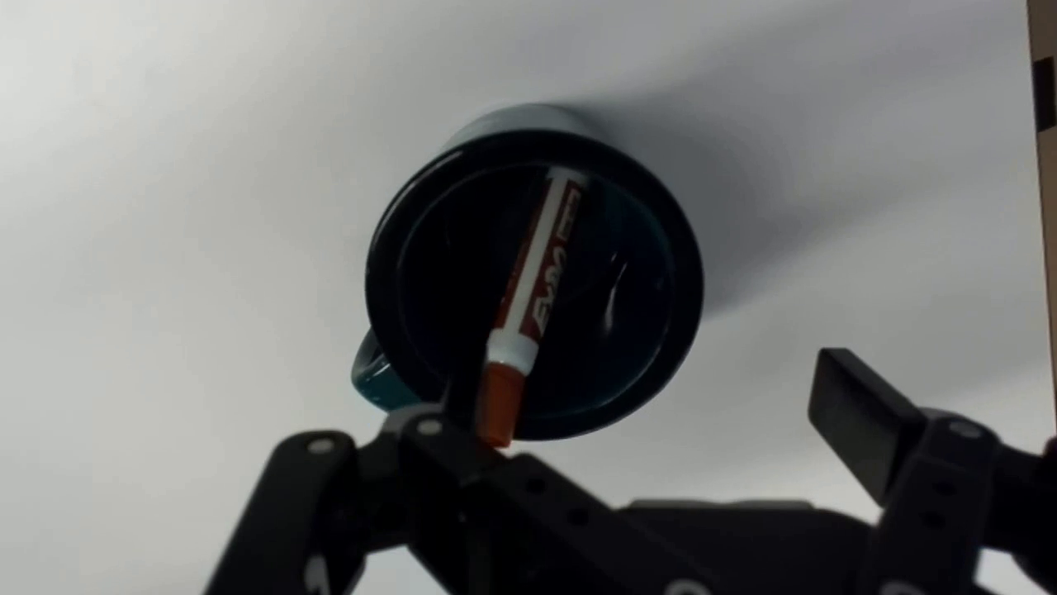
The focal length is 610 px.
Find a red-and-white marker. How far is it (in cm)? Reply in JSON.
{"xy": [512, 349], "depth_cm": 19.8}
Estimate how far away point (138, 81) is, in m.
0.240
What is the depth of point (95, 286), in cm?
27.7
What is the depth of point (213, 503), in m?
0.335
